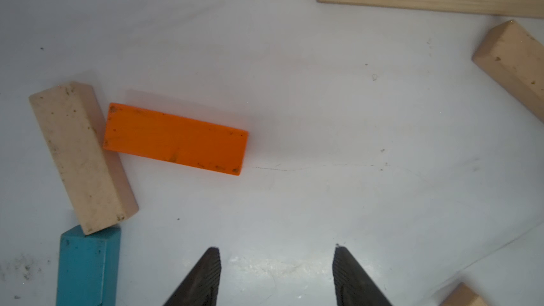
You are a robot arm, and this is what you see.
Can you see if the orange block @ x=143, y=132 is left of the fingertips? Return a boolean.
True
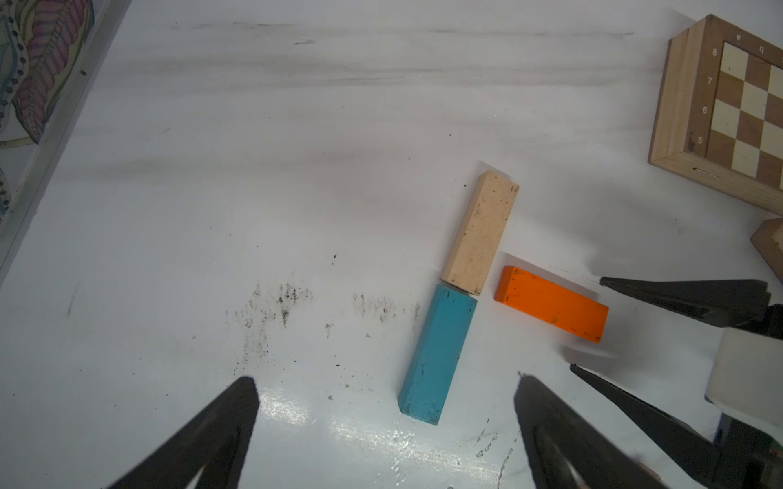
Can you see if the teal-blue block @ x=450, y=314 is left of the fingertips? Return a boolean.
False
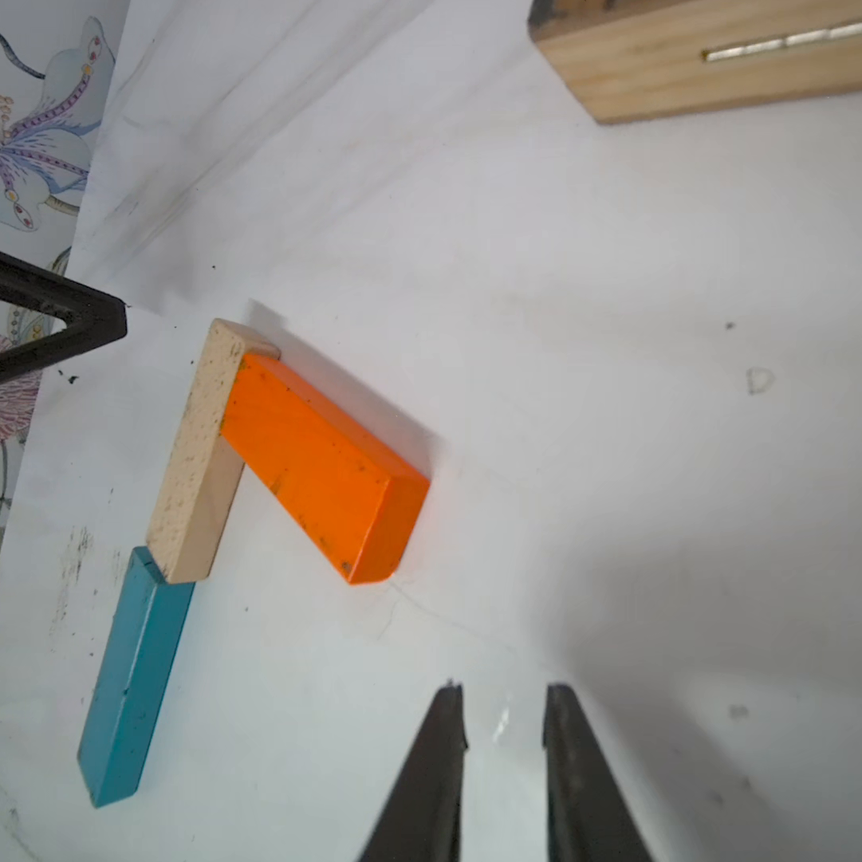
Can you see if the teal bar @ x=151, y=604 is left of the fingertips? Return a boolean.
True
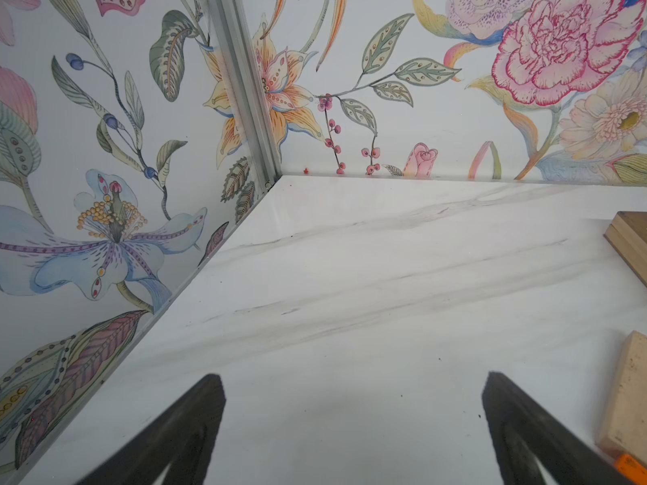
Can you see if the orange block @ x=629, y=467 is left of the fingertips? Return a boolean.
False
